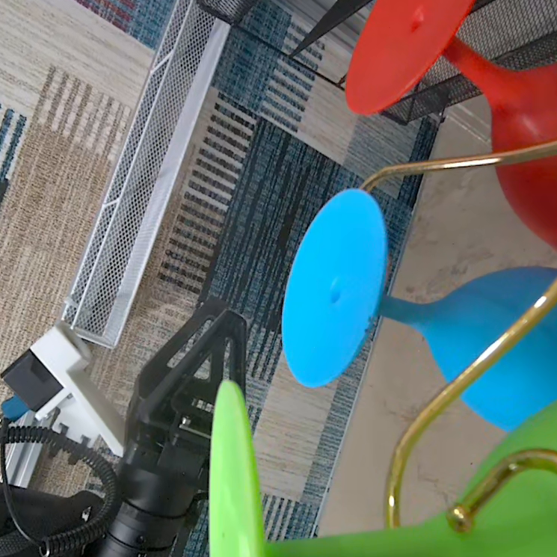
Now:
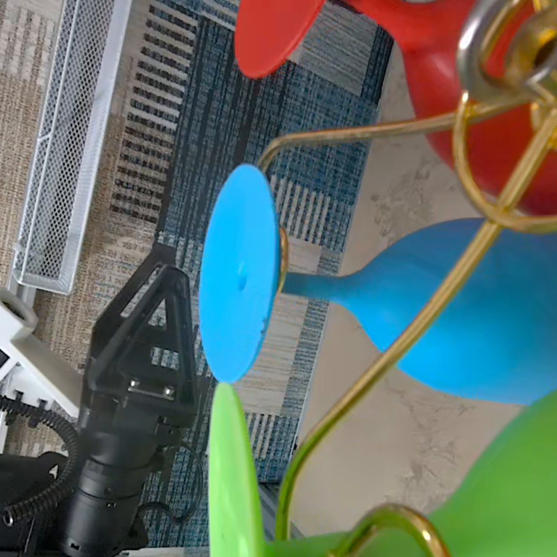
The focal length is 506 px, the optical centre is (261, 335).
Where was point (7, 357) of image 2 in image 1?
[61, 387]
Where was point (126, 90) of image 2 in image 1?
[186, 172]
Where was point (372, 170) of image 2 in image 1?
[408, 266]
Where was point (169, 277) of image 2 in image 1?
[227, 321]
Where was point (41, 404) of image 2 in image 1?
[84, 441]
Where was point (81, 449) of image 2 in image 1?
[119, 491]
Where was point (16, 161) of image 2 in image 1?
[78, 223]
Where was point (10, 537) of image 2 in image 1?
out of view
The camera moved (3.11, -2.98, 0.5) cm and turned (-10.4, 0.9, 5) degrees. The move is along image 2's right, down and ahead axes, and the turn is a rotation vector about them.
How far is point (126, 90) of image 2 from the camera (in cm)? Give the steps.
In image 1: (186, 172)
Lens distortion: small, but non-square pixels can throw off triangulation
Depth by eye ≈ 60.6 cm
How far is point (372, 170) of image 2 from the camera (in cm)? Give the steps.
In image 1: (408, 266)
Lens distortion: small, but non-square pixels can throw off triangulation
Depth by eye ≈ 67.1 cm
